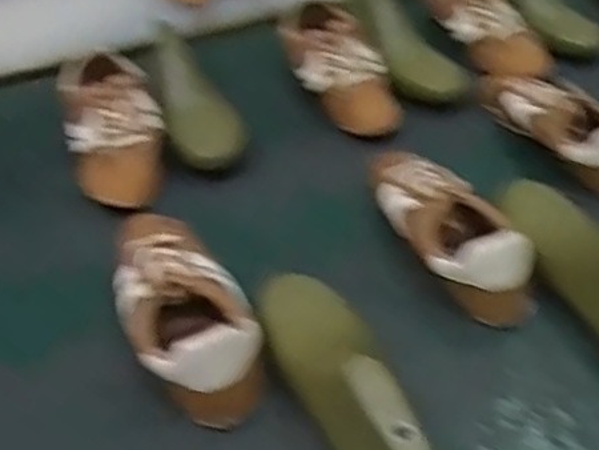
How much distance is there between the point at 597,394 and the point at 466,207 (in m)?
0.203

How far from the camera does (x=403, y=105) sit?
1011 millimetres

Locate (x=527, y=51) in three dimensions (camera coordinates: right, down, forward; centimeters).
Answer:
(30.5, -23.2, 105.9)

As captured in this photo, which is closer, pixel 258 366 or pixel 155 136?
pixel 258 366

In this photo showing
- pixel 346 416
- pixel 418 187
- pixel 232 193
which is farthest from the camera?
pixel 232 193

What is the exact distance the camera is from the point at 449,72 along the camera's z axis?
1.005m

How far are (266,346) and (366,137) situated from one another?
0.371m

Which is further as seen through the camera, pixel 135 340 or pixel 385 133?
pixel 385 133

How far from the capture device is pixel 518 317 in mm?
717

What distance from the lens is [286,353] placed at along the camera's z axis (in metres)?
0.676

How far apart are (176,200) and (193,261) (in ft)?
0.518

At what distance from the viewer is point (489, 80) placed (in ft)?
3.226

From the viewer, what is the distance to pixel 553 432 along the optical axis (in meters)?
0.658

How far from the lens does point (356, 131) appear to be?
3.179 feet

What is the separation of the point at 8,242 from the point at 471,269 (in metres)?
0.470

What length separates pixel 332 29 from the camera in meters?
1.031

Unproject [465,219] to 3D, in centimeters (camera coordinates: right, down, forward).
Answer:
(15.6, -0.6, 75.0)

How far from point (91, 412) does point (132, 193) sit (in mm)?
317

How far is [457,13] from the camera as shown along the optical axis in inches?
42.84

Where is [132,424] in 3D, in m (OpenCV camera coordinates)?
(-0.134, 0.160, 0.666)

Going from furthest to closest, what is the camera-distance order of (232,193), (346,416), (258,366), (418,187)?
(232,193) → (418,187) → (258,366) → (346,416)

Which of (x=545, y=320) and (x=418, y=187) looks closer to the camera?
(x=545, y=320)

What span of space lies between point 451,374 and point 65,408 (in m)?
0.336
